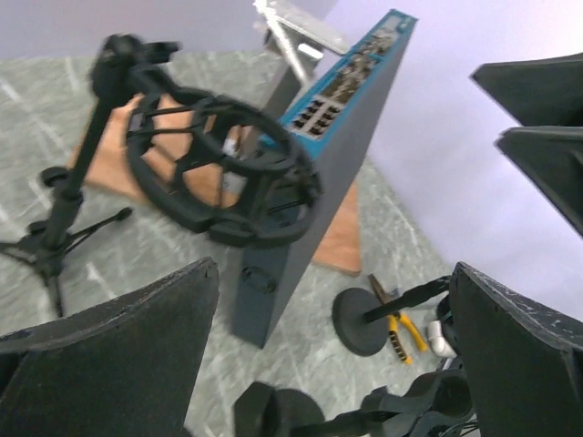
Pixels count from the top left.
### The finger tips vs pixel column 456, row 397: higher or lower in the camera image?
higher

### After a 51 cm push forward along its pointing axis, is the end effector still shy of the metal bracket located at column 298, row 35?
no

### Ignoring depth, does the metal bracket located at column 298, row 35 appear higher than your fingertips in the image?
yes

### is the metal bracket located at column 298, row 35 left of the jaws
yes

